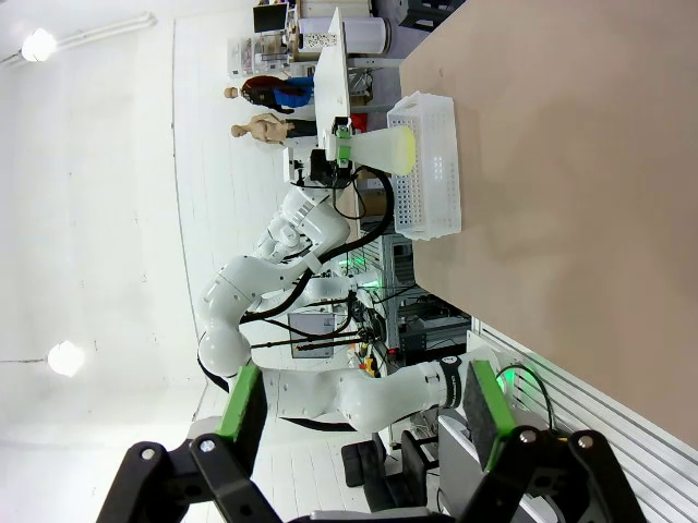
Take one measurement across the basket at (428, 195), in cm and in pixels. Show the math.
True size ≈ 28.2 cm
Opposite edges: (419, 91), (429, 239)
Size in the image = √((429 − 419)² + (239 − 91)²) = 148 px
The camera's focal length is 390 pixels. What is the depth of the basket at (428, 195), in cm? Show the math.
Distance from the camera = focal length × true size / size in the image = 390 × 28.2 / 148 = 74.3 cm
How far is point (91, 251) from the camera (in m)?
4.105
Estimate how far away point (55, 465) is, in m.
2.927
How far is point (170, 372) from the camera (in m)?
4.576
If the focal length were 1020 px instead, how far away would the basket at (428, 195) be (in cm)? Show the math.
Distance from the camera = focal length × true size / size in the image = 1020 × 28.2 / 148 = 194.4 cm
